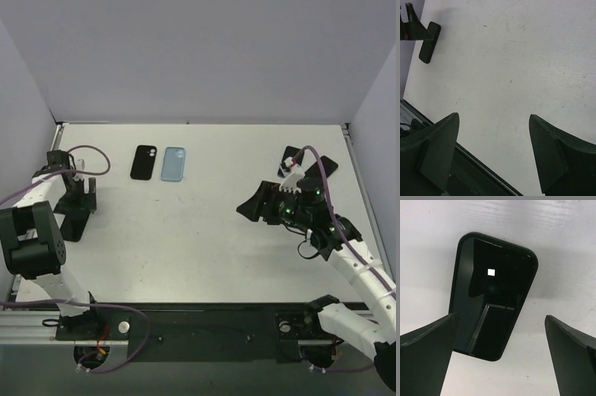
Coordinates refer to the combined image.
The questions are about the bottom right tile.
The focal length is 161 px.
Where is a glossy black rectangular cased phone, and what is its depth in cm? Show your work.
Position in the image: (493, 281)
Opposite edges: (451, 287), (521, 309)
Size in pixels = sqrt((521 - 451)**2 + (309 - 287)**2) = 73 px
True size ~ 7.8 cm
Depth = focal length * true size / size in pixels = 161 * 7.8 / 73 = 17.2 cm
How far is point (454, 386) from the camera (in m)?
0.277
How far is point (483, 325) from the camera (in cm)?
19.1
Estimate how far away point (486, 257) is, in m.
0.150
